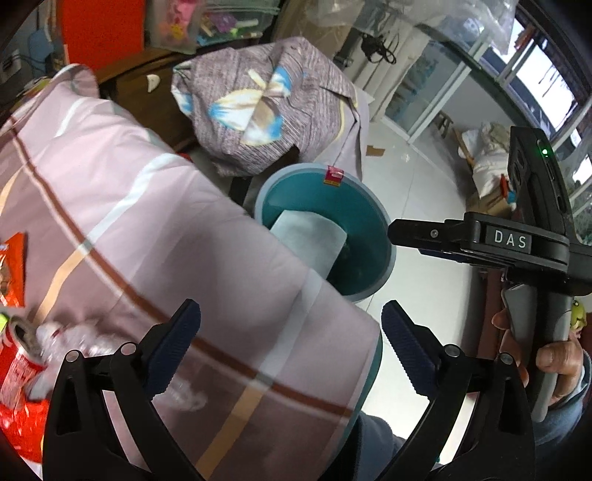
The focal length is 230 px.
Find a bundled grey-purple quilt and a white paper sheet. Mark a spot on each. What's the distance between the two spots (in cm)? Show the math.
Bundled grey-purple quilt: pixel (266, 107), depth ≈ 31.0 cm
White paper sheet: pixel (307, 237), depth ≈ 43.5 cm
Difference in the image plane ≈ 21.2 cm
Depth difference = 43.5 - 31.0 = 12.5 cm
Distance = √(difference in the image plane² + depth difference²) = √(21.2² + 12.5²) = 24.6 cm
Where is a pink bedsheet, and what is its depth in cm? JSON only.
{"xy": [130, 207], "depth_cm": 18.6}
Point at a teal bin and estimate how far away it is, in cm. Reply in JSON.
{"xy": [370, 207], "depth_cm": 39.1}
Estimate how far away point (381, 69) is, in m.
0.973
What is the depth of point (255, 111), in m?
0.318
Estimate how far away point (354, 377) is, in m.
0.172
